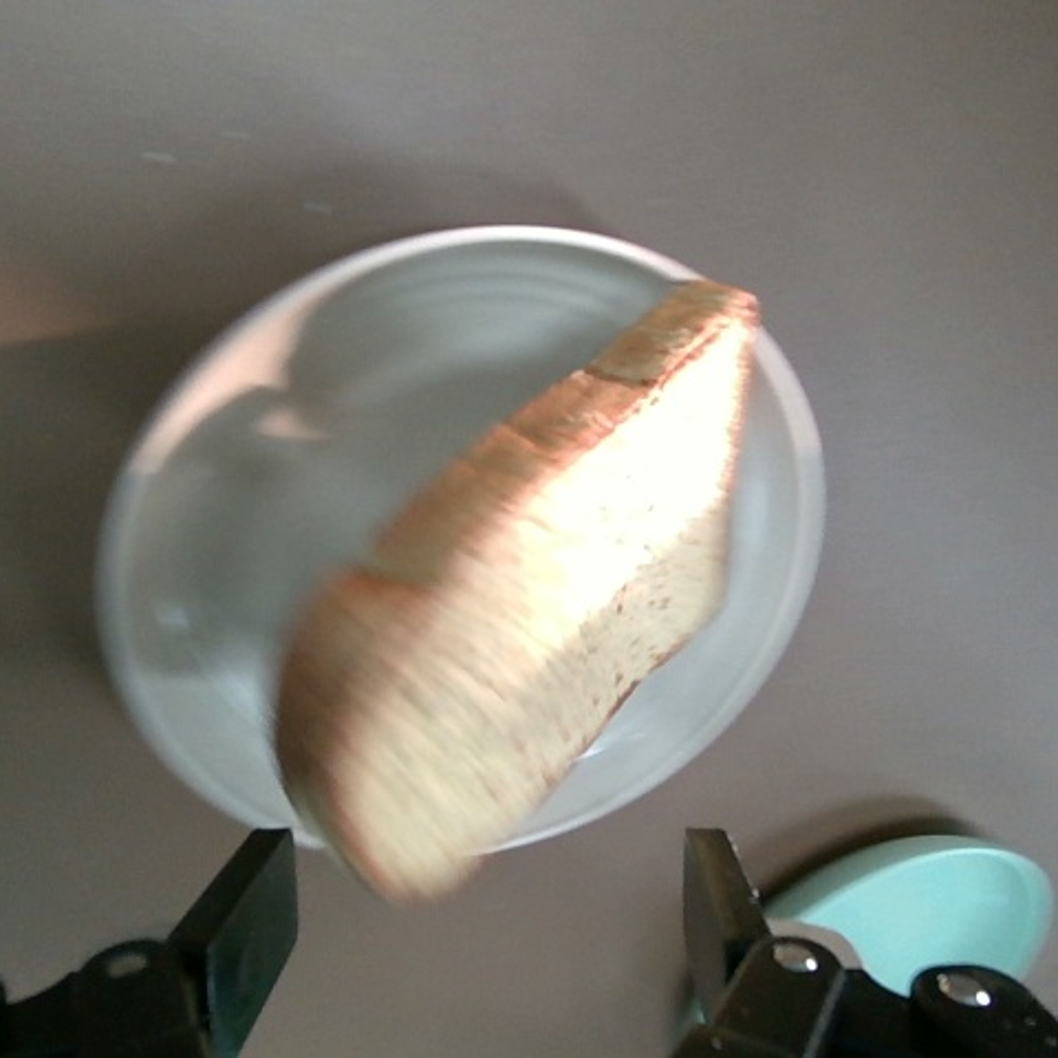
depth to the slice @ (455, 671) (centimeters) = 15.9
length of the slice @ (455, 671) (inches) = 5.0
